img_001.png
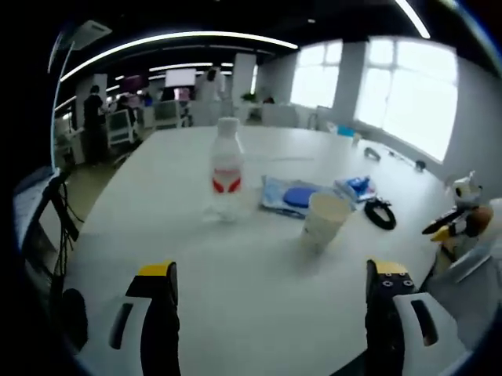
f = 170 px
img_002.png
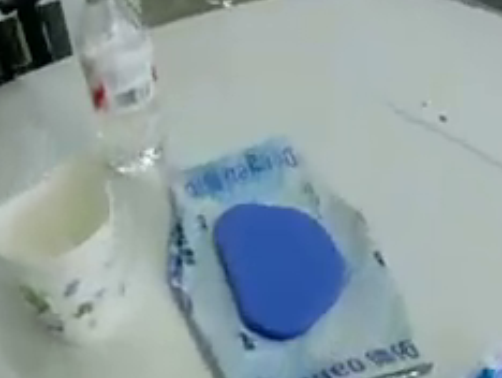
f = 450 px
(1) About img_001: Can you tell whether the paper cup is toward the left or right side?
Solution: Right
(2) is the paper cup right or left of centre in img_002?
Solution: Left
